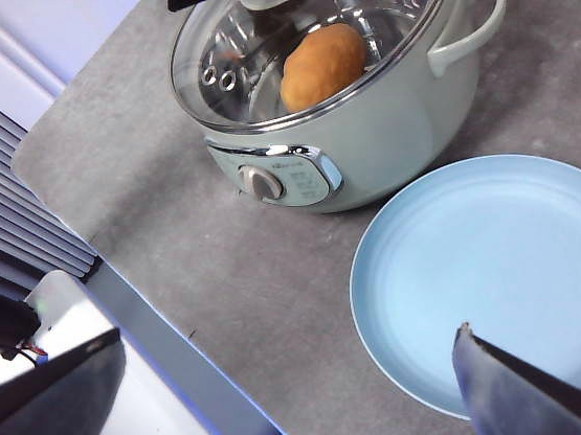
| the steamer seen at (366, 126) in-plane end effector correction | 2.1 in to the right, then 1.3 in up. |
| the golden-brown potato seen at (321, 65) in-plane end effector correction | 1.0 in to the right, then 2.9 in up. |
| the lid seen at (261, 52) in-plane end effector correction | 1.1 in to the left, then 3.3 in up. |
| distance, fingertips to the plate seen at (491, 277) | 10.4 in. |
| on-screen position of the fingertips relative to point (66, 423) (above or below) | Above. |
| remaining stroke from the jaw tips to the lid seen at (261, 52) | 15.2 in. |
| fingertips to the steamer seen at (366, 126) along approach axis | 9.0 in. |
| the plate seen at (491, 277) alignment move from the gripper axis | 5.9 in to the right, then 2.9 in down. |
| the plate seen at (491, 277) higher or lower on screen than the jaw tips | Higher. |
